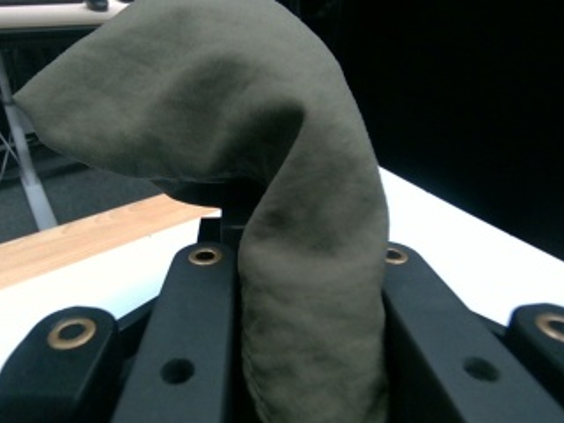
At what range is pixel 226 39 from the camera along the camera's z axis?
0.243ft

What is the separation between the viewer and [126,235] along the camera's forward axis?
0.456 metres

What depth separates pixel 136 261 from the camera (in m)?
0.410

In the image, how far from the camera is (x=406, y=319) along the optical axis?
64 mm

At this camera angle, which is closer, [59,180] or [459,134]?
[459,134]

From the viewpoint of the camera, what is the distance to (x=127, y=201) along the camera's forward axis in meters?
1.610

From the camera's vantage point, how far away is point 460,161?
1.232 metres

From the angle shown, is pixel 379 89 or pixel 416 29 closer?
pixel 416 29

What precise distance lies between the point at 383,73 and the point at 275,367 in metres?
1.509

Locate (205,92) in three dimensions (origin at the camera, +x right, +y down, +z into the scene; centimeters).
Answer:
(-1.5, -2.4, 7.5)

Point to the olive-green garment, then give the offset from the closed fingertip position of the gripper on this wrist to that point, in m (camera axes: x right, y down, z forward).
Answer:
(288, 219), offset (0.002, -0.001, -0.042)

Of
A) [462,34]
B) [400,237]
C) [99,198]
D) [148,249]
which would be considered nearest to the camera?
[148,249]

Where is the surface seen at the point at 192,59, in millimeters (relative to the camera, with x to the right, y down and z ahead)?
(-18, -30, 74)

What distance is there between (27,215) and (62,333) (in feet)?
5.661

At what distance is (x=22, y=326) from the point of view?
0.325 meters

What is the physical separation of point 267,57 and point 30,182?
184.4 cm

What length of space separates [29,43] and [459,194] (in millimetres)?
1290

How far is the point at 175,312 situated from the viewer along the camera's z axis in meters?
0.062
